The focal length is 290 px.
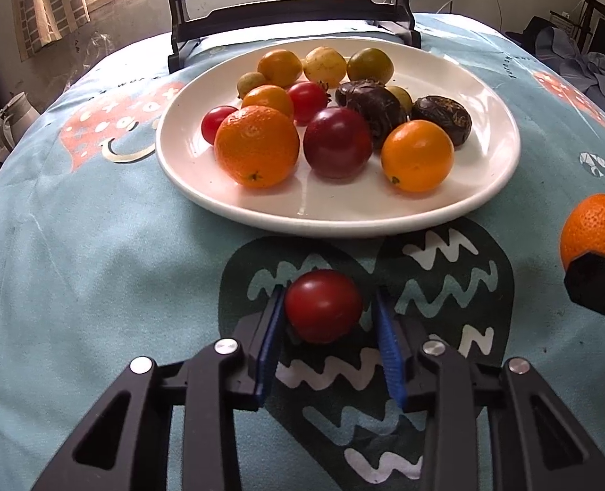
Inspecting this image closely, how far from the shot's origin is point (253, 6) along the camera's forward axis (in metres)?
0.309

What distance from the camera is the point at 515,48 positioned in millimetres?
331

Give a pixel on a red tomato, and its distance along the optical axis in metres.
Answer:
(323, 305), 0.105 metres

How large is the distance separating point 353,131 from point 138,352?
15.4 centimetres

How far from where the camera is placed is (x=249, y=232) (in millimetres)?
144

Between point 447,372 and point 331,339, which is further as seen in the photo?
point 331,339

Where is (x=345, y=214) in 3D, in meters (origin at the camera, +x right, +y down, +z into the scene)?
(0.022, -0.016, 0.147)

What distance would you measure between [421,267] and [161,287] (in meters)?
0.126

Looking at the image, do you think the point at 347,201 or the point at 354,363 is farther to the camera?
the point at 347,201

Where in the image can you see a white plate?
[480, 184]

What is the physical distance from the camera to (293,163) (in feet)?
0.486

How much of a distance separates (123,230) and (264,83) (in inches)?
6.29

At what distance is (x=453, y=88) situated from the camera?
20.3 centimetres

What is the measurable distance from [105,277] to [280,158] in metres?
0.118

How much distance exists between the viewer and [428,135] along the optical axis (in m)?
0.127

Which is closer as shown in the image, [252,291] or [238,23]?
[252,291]

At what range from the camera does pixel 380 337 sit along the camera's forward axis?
10.6 centimetres

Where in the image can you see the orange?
(601,229)

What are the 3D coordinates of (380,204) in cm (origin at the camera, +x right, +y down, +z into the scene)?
(4.1, -2.2, 14.8)

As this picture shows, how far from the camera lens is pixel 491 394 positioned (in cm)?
6.1

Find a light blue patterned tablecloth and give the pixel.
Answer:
(70, 274)
